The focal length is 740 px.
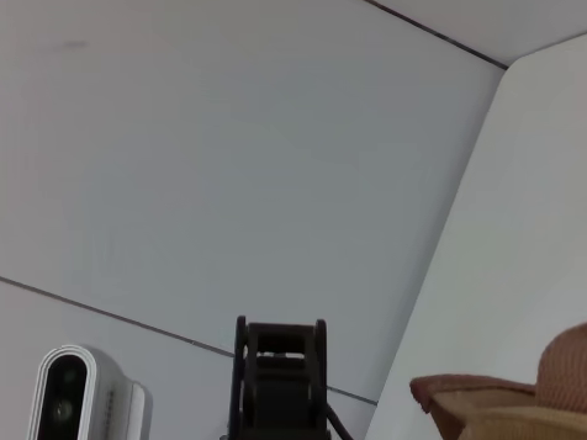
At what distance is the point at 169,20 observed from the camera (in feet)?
2.497

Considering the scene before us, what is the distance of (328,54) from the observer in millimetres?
803

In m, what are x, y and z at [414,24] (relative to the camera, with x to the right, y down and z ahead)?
(0.132, -0.212, 0.821)

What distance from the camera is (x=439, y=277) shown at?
0.783m

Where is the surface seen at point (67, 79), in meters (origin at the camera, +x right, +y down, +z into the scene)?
(-0.219, -0.136, 0.740)

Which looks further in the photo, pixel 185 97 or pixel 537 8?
pixel 185 97

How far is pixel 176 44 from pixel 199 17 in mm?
36

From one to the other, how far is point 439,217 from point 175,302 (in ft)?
1.002

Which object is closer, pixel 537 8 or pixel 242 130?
pixel 537 8

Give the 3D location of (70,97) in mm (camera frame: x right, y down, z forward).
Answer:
(-216, -118, 741)

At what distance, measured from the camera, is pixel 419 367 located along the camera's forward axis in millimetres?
749

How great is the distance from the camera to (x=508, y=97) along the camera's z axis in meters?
0.794

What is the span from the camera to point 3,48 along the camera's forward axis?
0.726m

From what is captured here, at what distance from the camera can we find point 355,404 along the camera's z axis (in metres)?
0.817

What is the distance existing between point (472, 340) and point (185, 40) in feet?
1.340

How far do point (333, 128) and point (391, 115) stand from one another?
0.068m

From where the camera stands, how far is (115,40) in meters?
0.749

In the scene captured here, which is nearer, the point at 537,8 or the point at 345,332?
the point at 537,8

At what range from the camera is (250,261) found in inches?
30.97

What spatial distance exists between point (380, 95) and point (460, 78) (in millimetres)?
96

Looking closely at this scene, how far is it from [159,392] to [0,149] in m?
0.285
